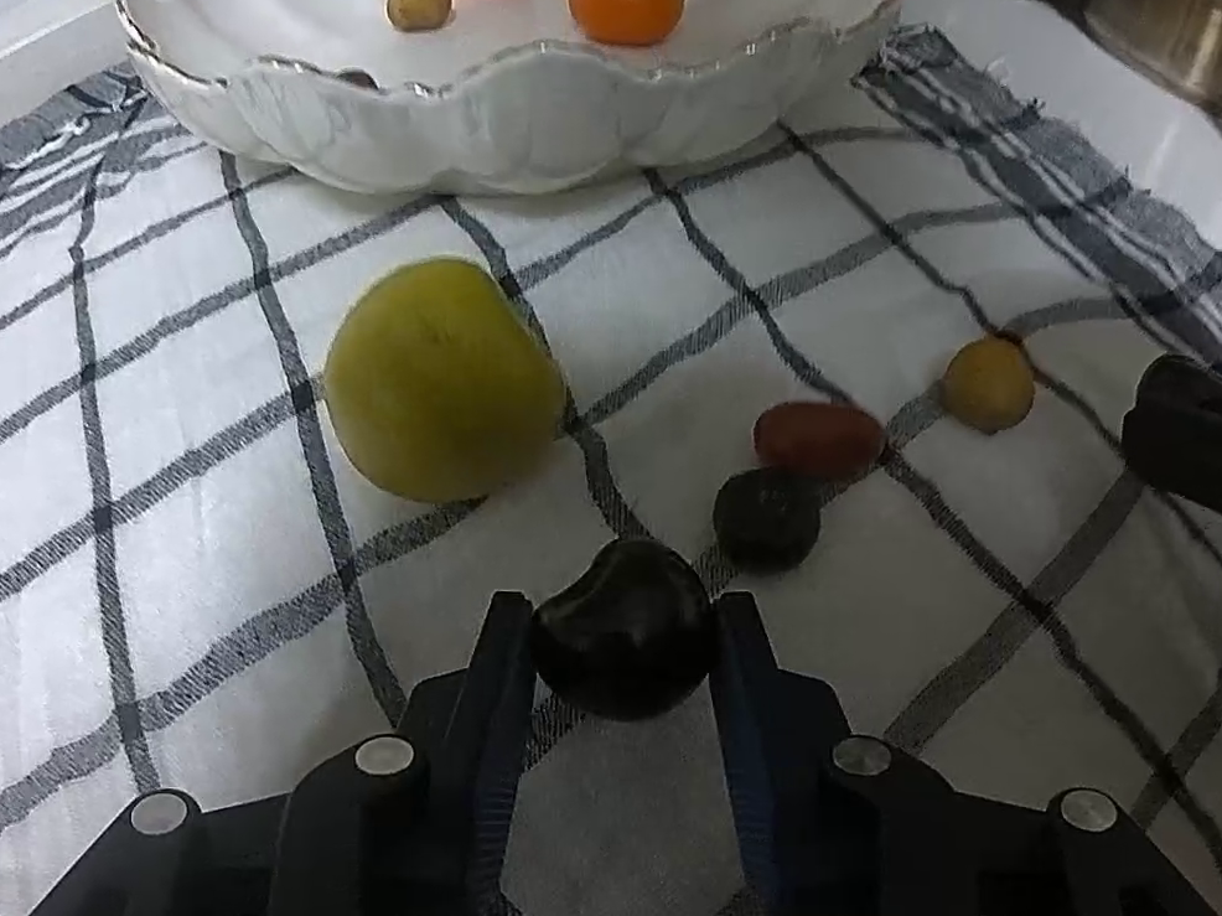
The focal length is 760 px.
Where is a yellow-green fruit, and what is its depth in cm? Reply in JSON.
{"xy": [446, 397], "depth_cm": 13.3}
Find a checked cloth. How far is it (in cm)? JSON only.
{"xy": [13, 537], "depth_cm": 14.9}
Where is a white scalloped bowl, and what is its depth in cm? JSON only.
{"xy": [502, 101], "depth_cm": 15.6}
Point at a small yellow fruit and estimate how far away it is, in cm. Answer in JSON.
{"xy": [990, 386], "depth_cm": 16.7}
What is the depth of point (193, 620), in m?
0.140
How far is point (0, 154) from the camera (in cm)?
25.8
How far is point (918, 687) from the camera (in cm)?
13.7
